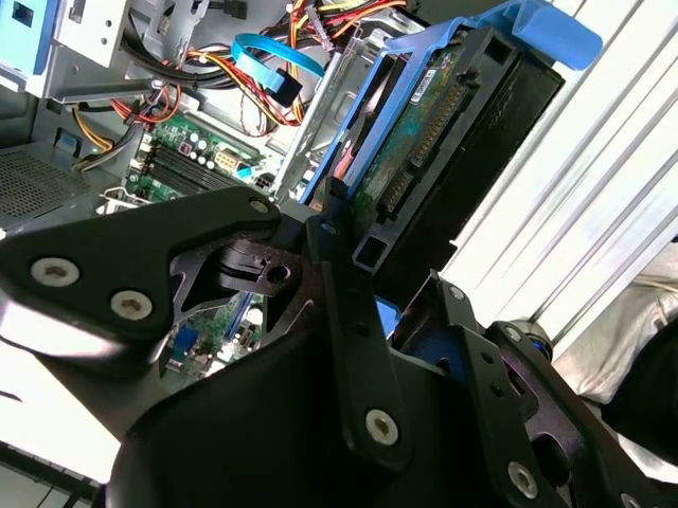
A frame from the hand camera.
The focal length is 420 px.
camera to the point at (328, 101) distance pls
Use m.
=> It's 0.260 m away.
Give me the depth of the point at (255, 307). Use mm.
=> About 468 mm.
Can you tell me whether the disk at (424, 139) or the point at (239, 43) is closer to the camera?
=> The disk at (424, 139) is nearer.
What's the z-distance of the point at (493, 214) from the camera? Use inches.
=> Estimated at 16.9 in.
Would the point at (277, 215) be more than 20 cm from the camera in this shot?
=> no
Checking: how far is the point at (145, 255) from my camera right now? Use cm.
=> Somewhere near 7.7 cm.
